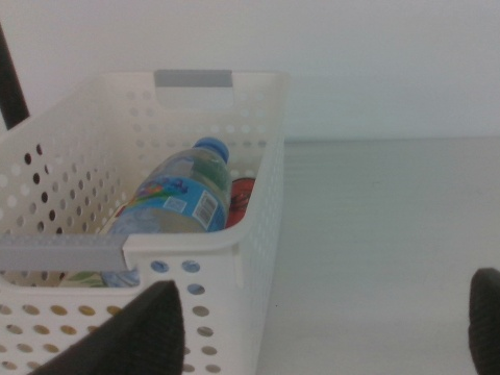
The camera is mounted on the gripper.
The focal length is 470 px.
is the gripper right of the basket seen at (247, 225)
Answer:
Yes
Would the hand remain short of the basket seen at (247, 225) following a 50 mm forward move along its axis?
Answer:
Yes
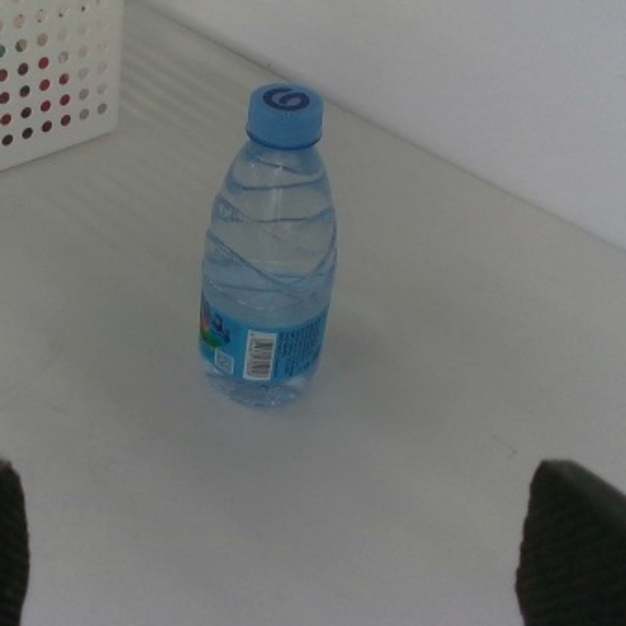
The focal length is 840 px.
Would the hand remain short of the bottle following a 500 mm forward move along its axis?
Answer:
No
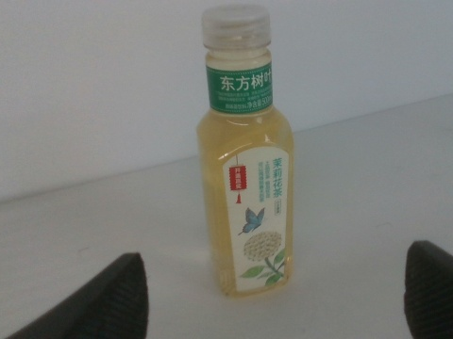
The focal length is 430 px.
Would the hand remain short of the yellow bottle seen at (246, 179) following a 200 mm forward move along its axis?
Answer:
No
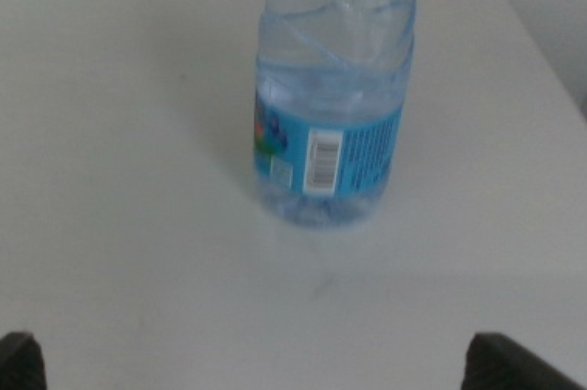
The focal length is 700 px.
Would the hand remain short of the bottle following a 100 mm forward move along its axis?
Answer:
Yes
